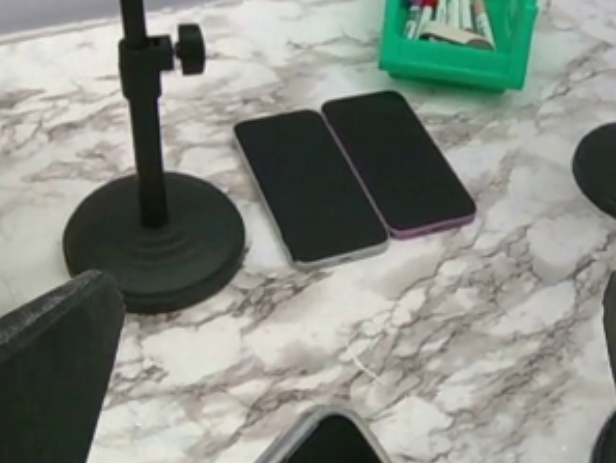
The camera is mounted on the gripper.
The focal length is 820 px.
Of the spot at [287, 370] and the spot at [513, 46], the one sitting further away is the spot at [513, 46].
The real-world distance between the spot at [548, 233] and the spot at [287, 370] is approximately 22 cm.
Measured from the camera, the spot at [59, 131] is 61 cm away.
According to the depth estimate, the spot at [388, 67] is 65 cm from the camera.
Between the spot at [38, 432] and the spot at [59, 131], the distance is 52 cm.
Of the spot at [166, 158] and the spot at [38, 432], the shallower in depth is the spot at [38, 432].
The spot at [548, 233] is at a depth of 57 cm.
